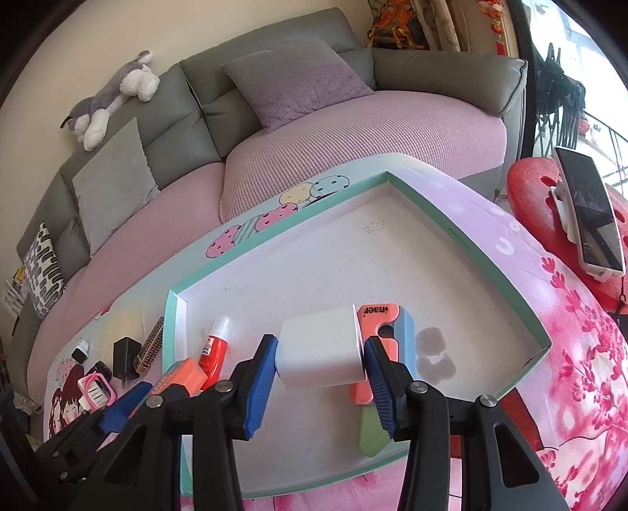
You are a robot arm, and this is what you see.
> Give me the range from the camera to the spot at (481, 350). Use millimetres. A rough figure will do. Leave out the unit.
138
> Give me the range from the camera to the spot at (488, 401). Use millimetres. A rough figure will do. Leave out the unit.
61
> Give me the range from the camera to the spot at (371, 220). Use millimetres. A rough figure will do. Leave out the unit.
244
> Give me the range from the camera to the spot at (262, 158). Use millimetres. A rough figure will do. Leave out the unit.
489
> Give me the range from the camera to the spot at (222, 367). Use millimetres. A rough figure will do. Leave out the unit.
200
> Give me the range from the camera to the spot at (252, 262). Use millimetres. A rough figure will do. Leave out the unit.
264
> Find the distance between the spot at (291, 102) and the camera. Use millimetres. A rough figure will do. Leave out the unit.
605
